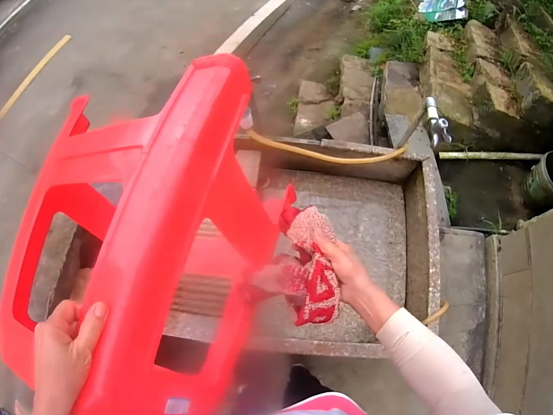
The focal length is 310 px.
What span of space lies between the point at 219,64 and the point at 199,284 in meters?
0.571

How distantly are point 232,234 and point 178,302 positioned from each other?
16.48 inches

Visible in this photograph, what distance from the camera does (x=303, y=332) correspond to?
0.807 m

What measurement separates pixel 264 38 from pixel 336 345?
8.985ft

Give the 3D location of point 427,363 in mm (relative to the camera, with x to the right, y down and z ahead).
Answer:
(202, 198, 339)

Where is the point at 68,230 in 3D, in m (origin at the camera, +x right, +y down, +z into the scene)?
(-0.565, 0.052, 0.717)

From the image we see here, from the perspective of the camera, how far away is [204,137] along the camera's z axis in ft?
1.129

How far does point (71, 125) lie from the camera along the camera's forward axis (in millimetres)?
432

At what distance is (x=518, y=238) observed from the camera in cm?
113.5

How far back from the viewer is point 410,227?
964 millimetres

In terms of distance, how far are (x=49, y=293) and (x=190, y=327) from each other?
41.4 centimetres

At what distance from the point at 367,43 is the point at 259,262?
2.463m

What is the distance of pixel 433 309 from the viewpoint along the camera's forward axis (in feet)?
2.362

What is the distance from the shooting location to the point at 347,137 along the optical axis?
1990mm

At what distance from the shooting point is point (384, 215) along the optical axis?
1008 mm

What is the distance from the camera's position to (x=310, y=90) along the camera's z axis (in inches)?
91.95

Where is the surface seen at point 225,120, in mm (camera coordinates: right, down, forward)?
(-62, -109, 378)
